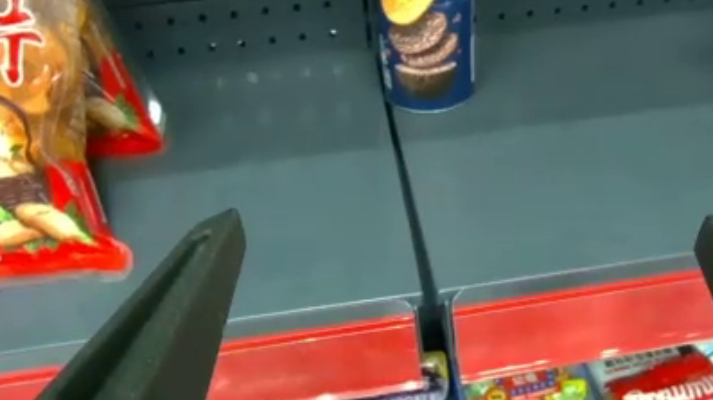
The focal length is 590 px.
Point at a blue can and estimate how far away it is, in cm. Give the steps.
Position in the image: (422, 17)
Edges: (371, 20), (473, 17)
Span in pixels = sqrt((473 - 371)^2 + (20 - 17)^2) = 102 px
Physical span: about 6.8 cm
Depth = focal length * physical span / span in pixels = 590 * 6.8 / 102 = 39.3 cm
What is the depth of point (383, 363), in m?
0.29
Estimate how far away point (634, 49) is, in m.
0.48
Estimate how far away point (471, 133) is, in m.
0.40
